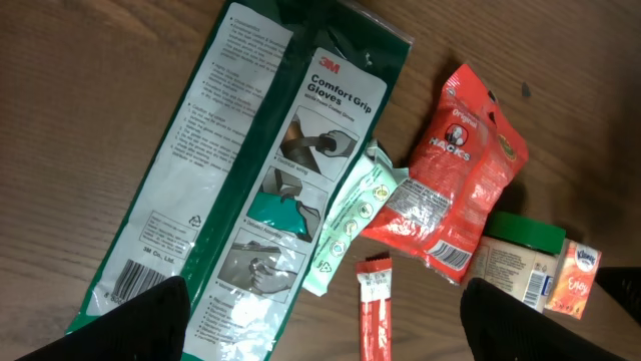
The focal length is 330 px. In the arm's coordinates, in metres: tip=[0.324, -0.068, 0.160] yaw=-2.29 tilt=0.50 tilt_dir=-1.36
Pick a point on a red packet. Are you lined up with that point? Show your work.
Red packet: at (373, 270)
Where the gripper would land: (259, 217)
Gap right in the picture ≈ 0.101 m
Gap up in the picture ≈ -0.055 m
Picture right, in the arm's axes = (cos(yaw), sin(yaw)) = (cos(-2.29), sin(-2.29)) = (-0.659, -0.752)
Picture up, in the arm's axes = (-sin(yaw), cos(yaw)) = (0.752, -0.659)
Move = gap right × picture right + gap up × picture up = 0.101 × (-0.659, -0.752) + (-0.055) × (0.752, -0.659) = (-0.108, -0.040) m
Goal = tip + move = (0.324, -0.068) + (-0.108, -0.040) = (0.216, -0.108) m
Distance to move = √((-0.108)² + (-0.040)²) = 0.115 m
Lined up (within 0.02 m)? 0.115 ≥ 0.02, so no
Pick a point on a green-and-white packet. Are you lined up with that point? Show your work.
Green-and-white packet: at (373, 181)
Where the gripper would land: (259, 217)
Gap right in the picture ≈ 0.089 m
Gap up in the picture ≈ 0.025 m
Picture right, in the arm's axes = (cos(yaw), sin(yaw)) = (cos(-2.29), sin(-2.29)) = (-0.659, -0.752)
Picture up, in the arm's axes = (-sin(yaw), cos(yaw)) = (0.752, -0.659)
Move = gap right × picture right + gap up × picture up = 0.089 × (-0.659, -0.752) + 0.025 × (0.752, -0.659) = (-0.040, -0.083) m
Goal = tip + move = (0.324, -0.068) + (-0.040, -0.083) = (0.284, -0.151) m
Distance to move = √((-0.040)² + (-0.083)²) = 0.092 m
Lined up (within 0.02 m)? 0.092 ≥ 0.02, so no
